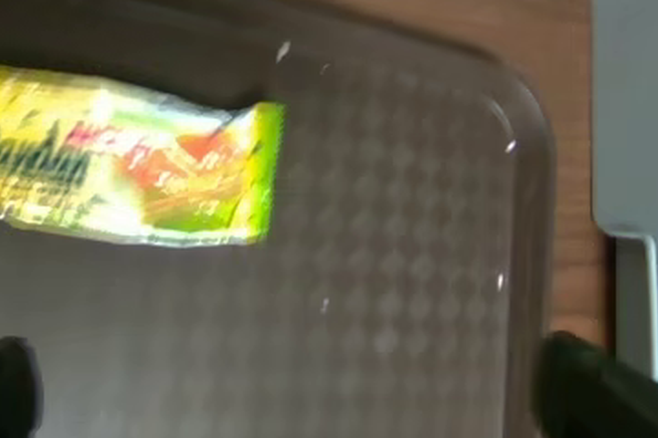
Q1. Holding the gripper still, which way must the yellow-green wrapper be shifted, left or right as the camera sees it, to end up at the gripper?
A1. right

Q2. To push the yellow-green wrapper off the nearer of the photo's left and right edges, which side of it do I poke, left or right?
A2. right

